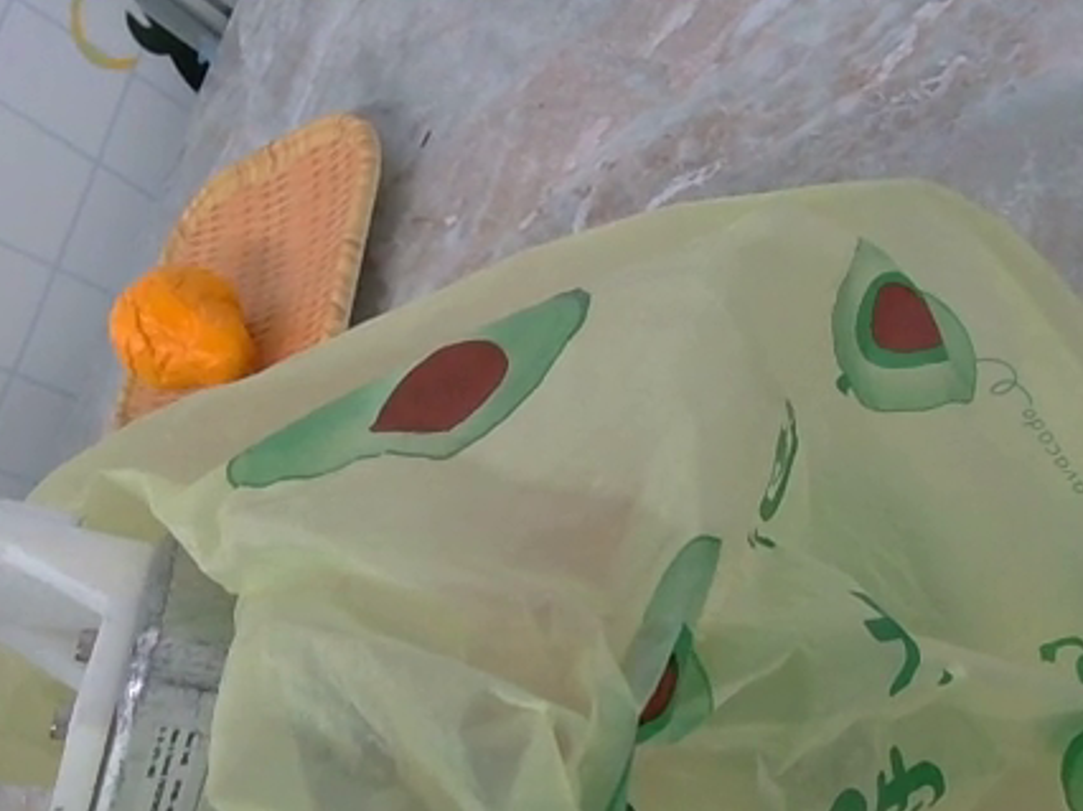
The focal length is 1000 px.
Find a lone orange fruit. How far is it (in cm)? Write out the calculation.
Location: (179, 326)
Edges: (115, 353), (239, 308)
Apparent size = √((239 - 115)² + (353 - 308)²) = 132 px
True size ≈ 6.8 cm
Depth = focal length · true size / apparent size = 1000 · 6.8 / 132 = 51.5 cm
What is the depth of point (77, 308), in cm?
75.0
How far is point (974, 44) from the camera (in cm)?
32.1
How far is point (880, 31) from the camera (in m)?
0.347
